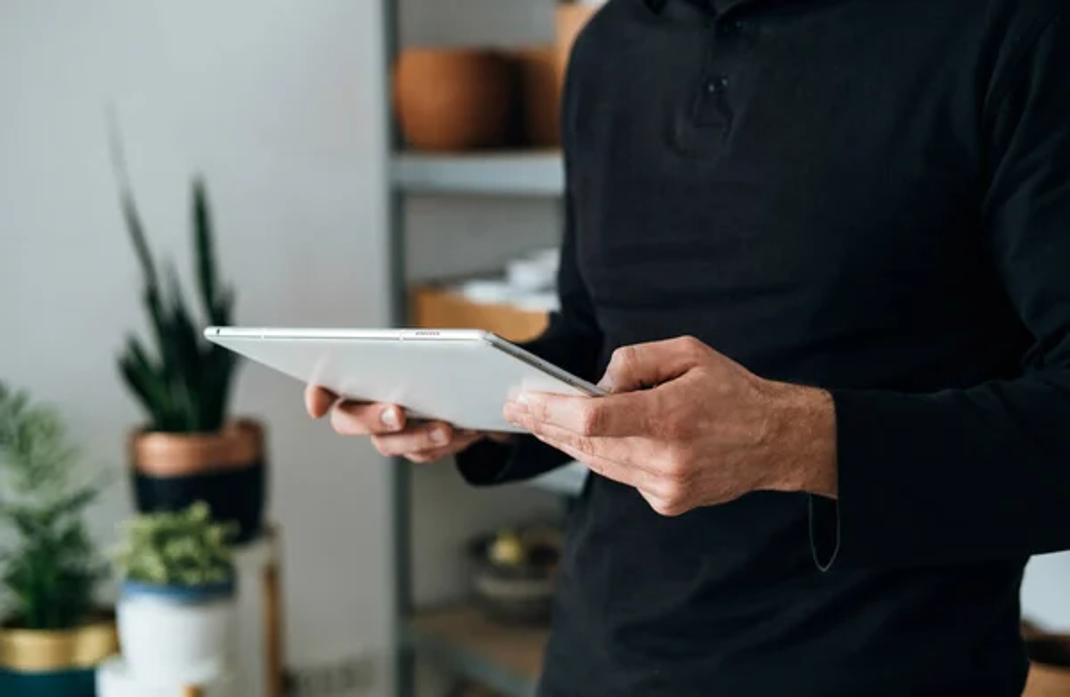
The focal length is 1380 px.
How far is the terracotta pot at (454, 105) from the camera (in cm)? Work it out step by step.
Opposite edges: (395, 98), (512, 98)
Real size ≈ 17.2 cm
Apparent size = 512 - 395 = 117 px
Depth = focal length × real size / apparent size = 1380 × 17.2 / 117 = 202.9 cm
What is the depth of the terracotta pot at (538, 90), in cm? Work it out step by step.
Opposite edges: (534, 47), (547, 147)
Real size ≈ 15.1 cm
Apparent size = √((547 - 534)² + (147 - 47)²) = 101 px
Depth = focal length × real size / apparent size = 1380 × 15.1 / 101 = 206.3 cm
